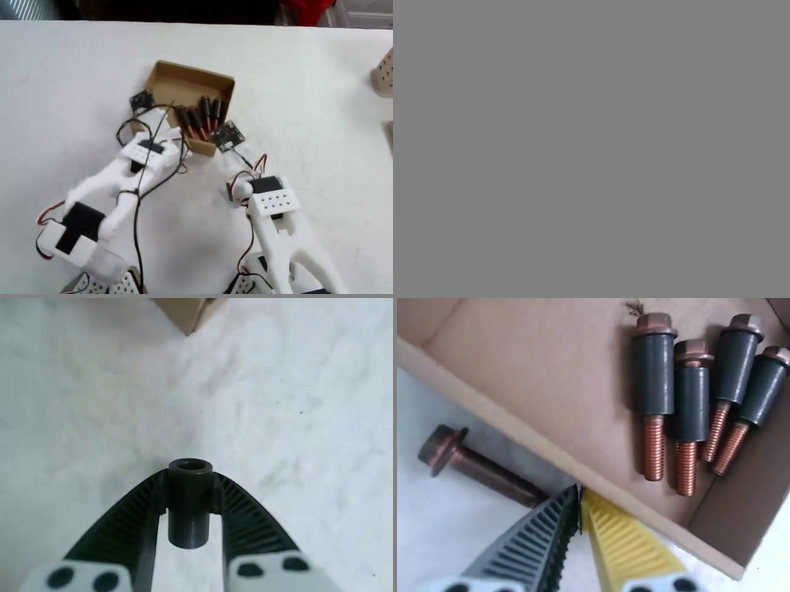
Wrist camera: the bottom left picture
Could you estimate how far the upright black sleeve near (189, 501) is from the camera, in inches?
About 4.6 inches from the camera.
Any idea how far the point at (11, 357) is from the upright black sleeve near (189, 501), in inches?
About 4.3 inches, straight-line.
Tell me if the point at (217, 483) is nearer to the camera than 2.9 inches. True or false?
False
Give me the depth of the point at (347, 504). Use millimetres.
Around 155 millimetres.
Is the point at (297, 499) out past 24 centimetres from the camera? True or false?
False
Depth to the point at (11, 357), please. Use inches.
It's roughly 5.3 inches from the lens.
